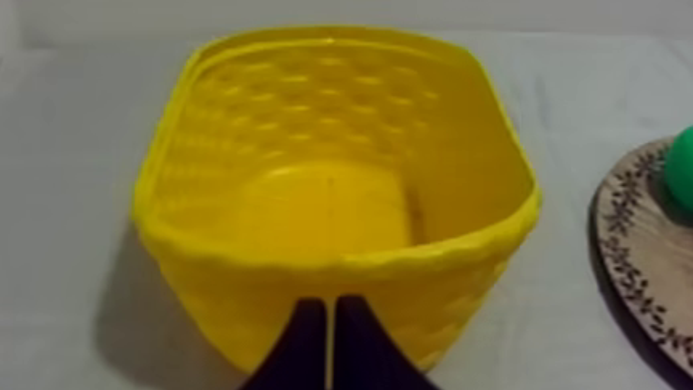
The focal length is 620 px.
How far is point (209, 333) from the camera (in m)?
0.303
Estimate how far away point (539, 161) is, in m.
0.486
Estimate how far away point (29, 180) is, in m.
0.479
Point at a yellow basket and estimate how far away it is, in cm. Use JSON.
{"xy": [339, 180], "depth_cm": 46.6}
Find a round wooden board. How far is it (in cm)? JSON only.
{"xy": [660, 247], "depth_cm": 39.2}
